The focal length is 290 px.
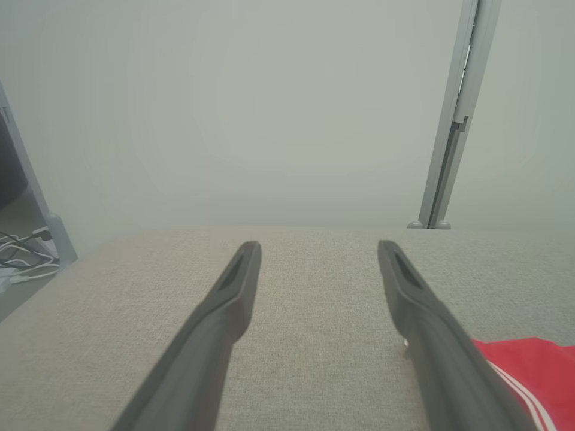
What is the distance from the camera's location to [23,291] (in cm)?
99.0

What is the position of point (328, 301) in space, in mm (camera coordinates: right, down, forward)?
(42, 87, 291)

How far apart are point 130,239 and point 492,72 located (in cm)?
73.9

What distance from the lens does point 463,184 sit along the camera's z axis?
670 millimetres

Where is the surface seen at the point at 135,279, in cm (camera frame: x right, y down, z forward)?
(-17.3, 7.4, 35.3)

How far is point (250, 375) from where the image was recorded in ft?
0.740

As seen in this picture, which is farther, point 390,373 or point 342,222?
point 342,222

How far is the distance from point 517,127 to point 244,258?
76.3 centimetres

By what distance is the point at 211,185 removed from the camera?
0.731 m

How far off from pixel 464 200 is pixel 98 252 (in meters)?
0.748

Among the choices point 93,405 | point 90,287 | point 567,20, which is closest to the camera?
point 93,405

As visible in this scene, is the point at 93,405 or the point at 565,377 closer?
the point at 565,377

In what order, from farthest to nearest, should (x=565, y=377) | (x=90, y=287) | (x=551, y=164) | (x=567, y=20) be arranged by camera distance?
1. (x=551, y=164)
2. (x=567, y=20)
3. (x=90, y=287)
4. (x=565, y=377)

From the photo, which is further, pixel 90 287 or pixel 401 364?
pixel 90 287

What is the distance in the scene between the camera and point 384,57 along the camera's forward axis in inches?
22.74

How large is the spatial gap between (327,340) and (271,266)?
0.129 m

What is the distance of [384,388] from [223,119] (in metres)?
0.605

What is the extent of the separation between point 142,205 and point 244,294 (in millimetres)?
774

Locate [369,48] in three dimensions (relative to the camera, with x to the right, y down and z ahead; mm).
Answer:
(162, -331, 575)

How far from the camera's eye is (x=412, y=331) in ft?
0.229

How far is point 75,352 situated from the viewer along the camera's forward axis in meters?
0.263

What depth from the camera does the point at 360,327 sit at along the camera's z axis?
25.7 cm

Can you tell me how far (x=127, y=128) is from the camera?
2.271 feet
